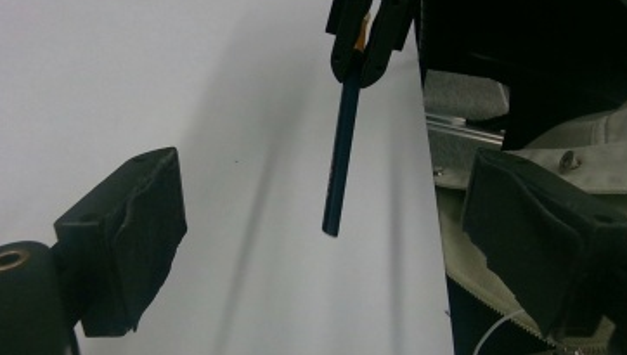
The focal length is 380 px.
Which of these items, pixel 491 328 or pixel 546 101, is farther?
pixel 546 101

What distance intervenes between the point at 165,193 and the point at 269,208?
0.16m

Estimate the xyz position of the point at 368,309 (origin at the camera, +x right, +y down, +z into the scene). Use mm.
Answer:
(31, 76, 217)

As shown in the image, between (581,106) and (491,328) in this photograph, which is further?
(581,106)

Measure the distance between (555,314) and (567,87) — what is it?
1.397 ft

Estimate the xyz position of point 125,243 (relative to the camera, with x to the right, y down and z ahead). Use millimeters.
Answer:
(-37, 13, 72)

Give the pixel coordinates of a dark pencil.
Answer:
(342, 151)

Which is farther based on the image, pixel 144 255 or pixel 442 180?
pixel 442 180

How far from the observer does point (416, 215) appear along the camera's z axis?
0.27 m

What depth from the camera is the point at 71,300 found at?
0.217 ft

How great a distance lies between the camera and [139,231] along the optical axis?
0.254 feet

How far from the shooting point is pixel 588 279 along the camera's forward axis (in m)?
0.07

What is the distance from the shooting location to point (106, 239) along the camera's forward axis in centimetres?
6.7

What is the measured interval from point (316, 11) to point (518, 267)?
425 millimetres

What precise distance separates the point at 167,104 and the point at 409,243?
218 mm

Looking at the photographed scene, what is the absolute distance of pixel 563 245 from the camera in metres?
0.07

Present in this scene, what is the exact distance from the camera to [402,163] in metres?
0.30

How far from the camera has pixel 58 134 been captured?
0.27m
